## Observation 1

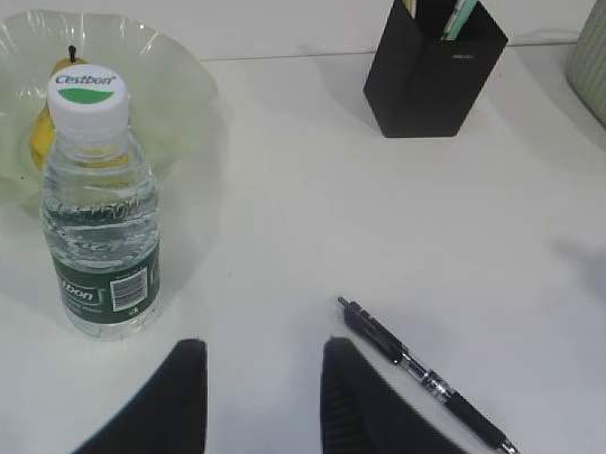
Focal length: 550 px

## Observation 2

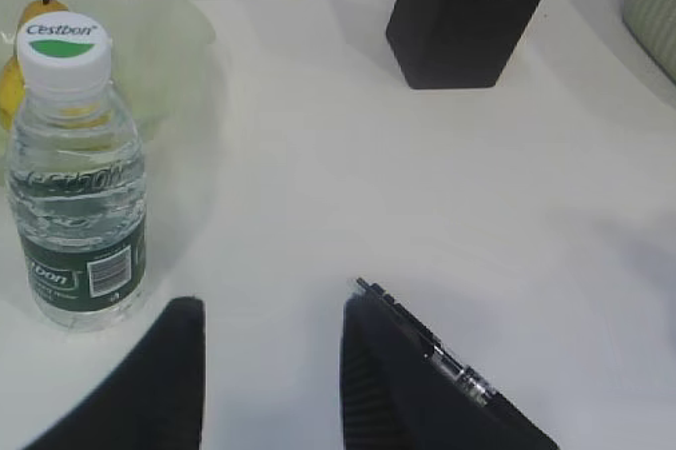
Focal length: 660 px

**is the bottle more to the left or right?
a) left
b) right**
a

